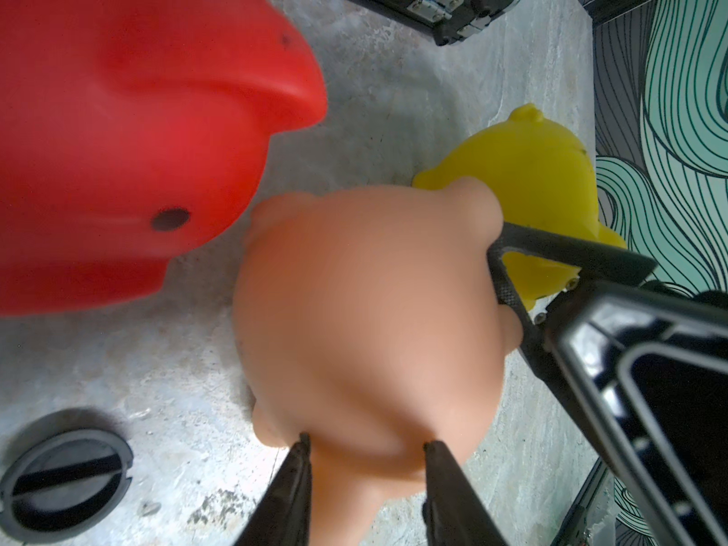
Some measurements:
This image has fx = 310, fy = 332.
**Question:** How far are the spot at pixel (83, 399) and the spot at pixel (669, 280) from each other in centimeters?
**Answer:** 77.2 cm.

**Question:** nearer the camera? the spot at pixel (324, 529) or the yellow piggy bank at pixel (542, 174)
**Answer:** The spot at pixel (324, 529).

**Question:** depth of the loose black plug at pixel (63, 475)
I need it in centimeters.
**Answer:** 10.7 cm.

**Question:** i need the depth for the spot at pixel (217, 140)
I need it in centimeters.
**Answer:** 7.2 cm.

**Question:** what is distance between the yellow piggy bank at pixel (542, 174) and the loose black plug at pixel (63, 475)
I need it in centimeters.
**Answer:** 25.1 cm.

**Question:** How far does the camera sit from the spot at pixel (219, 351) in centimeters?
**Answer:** 14.4 cm.

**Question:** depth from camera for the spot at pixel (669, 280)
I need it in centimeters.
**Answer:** 53.9 cm.

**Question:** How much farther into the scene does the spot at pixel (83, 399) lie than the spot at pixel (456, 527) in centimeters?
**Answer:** 5.2 cm.

